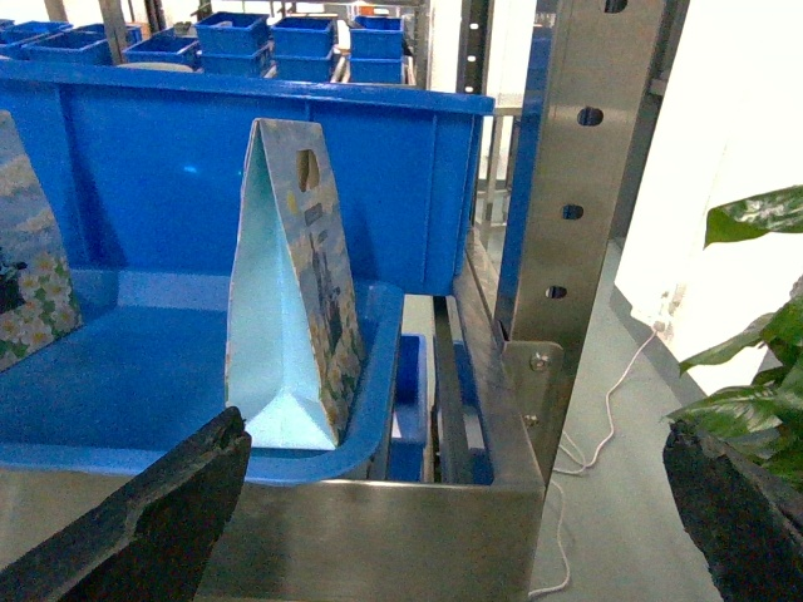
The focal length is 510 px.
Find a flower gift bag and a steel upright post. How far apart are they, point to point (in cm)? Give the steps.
Flower gift bag: at (295, 287), depth ≈ 25.8 cm
Steel upright post: at (563, 202), depth ≈ 29.3 cm
Offset across the image ≈ 15.7 cm
Depth offset = 29.3 − 25.8 = 3.5 cm
Straight-line distance = √(offset across the image² + depth offset²) = √(15.7² + 3.5²) = 16.1 cm
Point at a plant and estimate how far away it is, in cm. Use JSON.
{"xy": [781, 336], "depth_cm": 97.0}
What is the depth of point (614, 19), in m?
0.246
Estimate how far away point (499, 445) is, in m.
0.262
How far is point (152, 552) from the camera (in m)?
0.070
